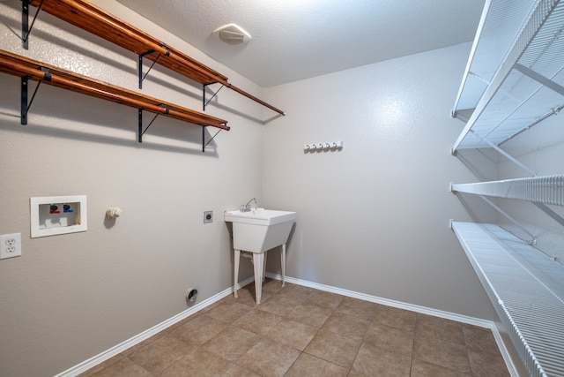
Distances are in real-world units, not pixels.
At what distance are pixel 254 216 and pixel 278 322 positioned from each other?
985 mm

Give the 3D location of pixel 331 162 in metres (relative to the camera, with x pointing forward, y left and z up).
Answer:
(2.82, -0.57, 0.30)

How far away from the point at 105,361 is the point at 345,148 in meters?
2.73

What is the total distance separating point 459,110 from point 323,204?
1.57m

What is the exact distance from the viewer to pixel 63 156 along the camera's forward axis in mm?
1499

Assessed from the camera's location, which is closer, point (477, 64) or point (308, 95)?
point (477, 64)

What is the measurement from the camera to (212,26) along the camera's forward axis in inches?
78.7

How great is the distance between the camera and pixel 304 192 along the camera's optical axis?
3000 millimetres

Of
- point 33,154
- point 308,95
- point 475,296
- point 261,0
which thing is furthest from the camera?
point 308,95

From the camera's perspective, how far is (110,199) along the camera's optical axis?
1715 mm

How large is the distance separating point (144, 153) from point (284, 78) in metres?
1.84

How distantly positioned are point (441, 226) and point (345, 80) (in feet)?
5.92

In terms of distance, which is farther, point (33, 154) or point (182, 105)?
point (182, 105)

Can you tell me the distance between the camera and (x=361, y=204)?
2.66 metres

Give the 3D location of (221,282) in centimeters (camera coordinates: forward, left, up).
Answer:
(264, 65, -101)

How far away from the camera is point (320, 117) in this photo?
289 centimetres

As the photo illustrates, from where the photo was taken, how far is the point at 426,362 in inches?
68.3

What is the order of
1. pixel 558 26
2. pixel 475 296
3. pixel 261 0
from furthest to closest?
pixel 475 296
pixel 261 0
pixel 558 26

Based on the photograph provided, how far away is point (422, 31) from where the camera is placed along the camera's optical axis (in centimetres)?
202

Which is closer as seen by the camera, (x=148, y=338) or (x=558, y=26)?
(x=558, y=26)

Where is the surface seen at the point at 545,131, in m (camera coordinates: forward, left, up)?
(1.30, -1.40, 0.31)

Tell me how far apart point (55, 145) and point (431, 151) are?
2.92 m

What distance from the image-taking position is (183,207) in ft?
7.32
